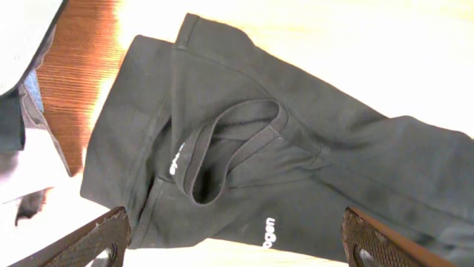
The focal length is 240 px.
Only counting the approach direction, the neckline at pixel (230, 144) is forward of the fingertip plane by 15.2 cm.
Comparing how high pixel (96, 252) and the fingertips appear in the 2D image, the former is lower.
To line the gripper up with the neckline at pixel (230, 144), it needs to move 0.7 cm left.
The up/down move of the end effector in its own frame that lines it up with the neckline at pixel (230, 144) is 5.0 cm down.
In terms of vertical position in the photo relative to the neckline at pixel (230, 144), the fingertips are further down.
